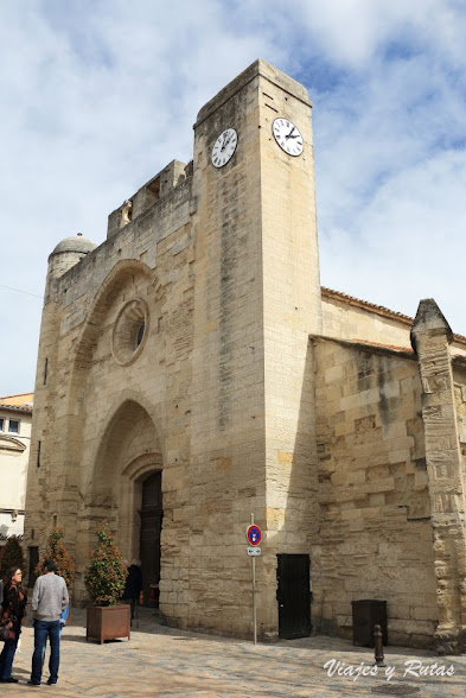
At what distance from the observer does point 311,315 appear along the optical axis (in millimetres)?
11952

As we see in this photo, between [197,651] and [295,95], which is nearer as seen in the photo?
[197,651]

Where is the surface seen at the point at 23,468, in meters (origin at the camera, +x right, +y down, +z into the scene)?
(-9.17, 5.20, 26.80)

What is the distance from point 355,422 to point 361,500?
1.31m

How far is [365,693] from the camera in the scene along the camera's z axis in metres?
5.89

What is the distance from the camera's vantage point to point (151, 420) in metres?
15.3

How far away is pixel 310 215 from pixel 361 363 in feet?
12.2

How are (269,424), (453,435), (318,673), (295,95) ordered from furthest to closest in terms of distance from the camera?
(295,95)
(269,424)
(453,435)
(318,673)

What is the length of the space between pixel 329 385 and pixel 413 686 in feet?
18.9

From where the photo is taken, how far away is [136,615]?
12220mm

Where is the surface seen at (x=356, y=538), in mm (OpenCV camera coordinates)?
(2024, 3105, 10051)

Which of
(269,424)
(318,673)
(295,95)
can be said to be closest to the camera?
(318,673)

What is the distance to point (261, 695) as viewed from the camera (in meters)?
5.84

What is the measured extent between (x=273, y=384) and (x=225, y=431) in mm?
1325

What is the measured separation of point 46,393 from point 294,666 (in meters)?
13.3

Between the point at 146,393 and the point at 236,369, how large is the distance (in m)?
3.79

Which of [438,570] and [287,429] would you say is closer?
[438,570]

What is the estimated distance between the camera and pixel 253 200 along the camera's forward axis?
1214 centimetres

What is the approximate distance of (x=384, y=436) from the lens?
9.97 m

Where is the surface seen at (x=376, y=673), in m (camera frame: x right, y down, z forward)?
(1.62, 3.66, 6.88)

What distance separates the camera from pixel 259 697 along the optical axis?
18.8 ft

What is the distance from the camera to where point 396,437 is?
9772mm

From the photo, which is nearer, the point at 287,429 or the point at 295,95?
the point at 287,429
